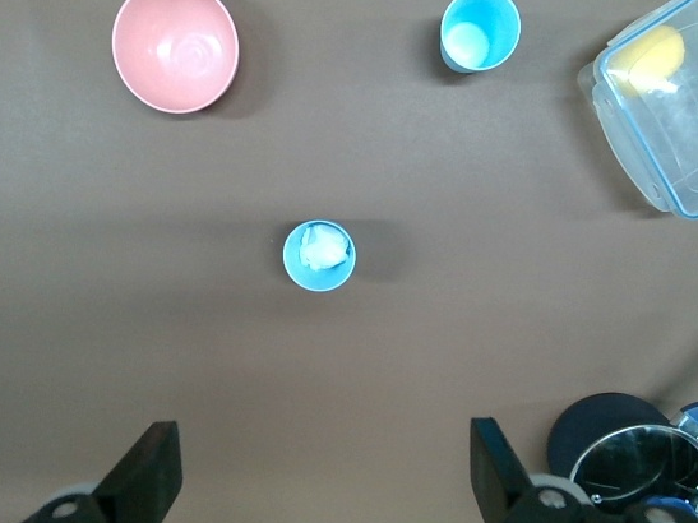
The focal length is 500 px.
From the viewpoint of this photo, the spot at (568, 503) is 0.103 meters away.
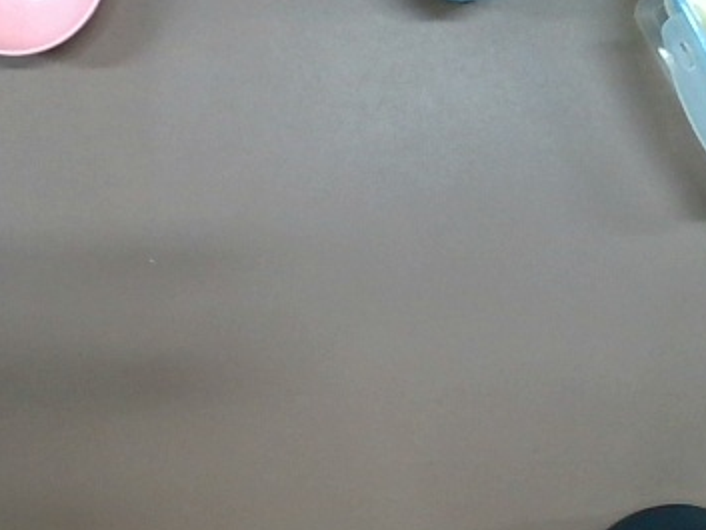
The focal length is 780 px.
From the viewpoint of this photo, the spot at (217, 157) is 0.580 meters away.
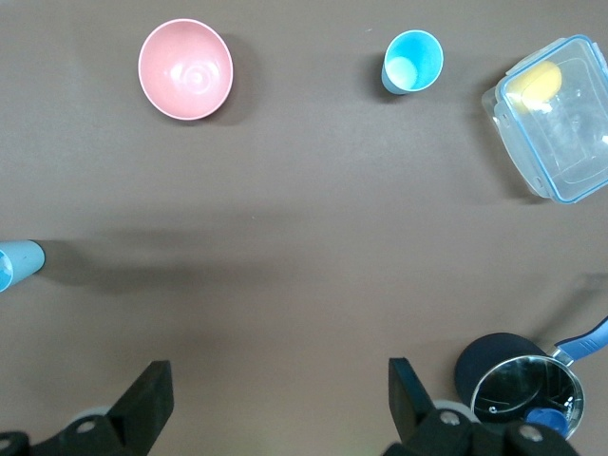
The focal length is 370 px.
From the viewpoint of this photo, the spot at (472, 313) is 0.623 meters away.
